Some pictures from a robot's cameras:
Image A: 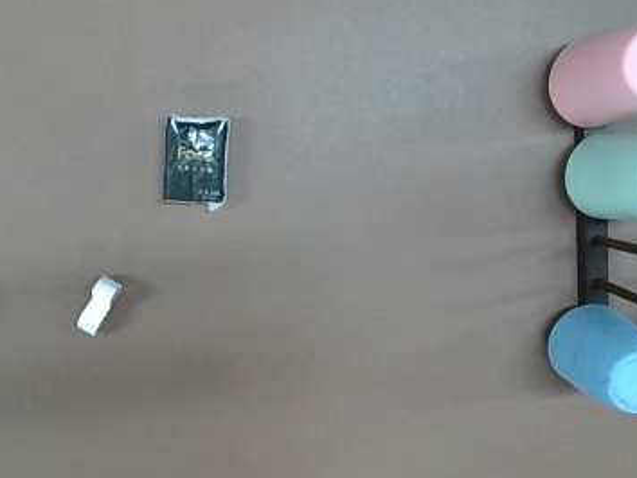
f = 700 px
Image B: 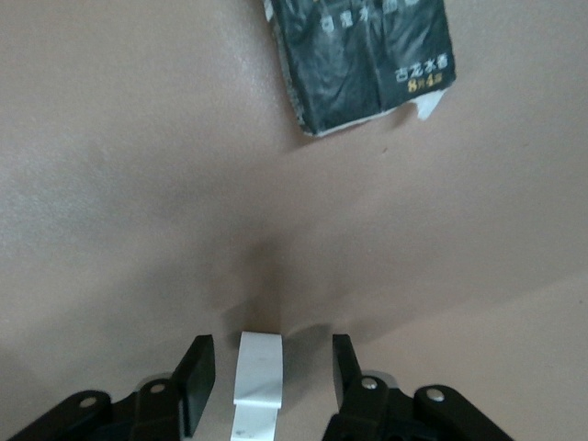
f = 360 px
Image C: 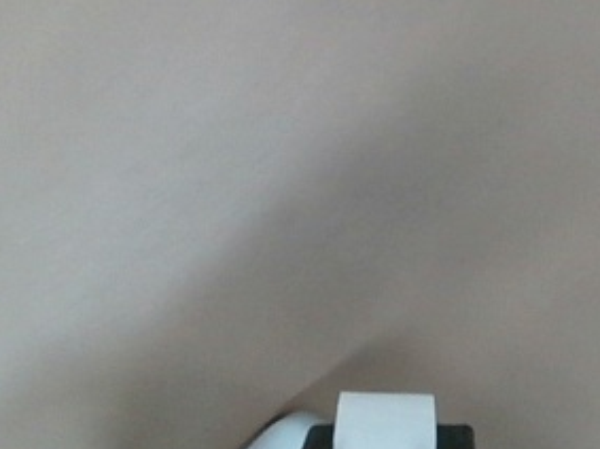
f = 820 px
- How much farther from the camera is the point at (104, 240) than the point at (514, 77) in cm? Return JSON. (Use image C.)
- {"answer_cm": 6.5}
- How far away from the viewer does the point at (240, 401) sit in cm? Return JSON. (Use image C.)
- {"answer_cm": 43.5}
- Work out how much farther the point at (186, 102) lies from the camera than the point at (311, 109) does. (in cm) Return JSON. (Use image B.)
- {"answer_cm": 2.4}
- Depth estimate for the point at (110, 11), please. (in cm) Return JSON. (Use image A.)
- {"answer_cm": 61.4}
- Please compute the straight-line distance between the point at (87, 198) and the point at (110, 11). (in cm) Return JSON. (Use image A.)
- {"answer_cm": 16.6}
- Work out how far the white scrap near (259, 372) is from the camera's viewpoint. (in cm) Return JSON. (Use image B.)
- {"answer_cm": 13.9}
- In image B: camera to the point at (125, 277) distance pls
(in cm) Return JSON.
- {"answer_cm": 15.2}
